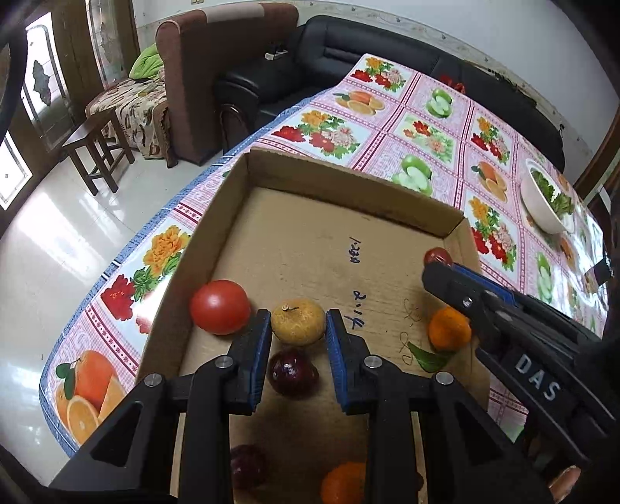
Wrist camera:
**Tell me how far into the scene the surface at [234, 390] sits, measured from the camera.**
About 0.067 m from the camera.

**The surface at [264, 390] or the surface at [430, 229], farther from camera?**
That's the surface at [430, 229].

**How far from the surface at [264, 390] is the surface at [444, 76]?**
Just about 1.455 m.

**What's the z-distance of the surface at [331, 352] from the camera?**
Roughly 0.095 m.

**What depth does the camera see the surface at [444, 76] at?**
About 0.863 m from the camera.

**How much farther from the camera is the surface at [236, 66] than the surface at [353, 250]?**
Estimated 0.771 m.

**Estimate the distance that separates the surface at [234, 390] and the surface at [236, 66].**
Just about 1.416 m.

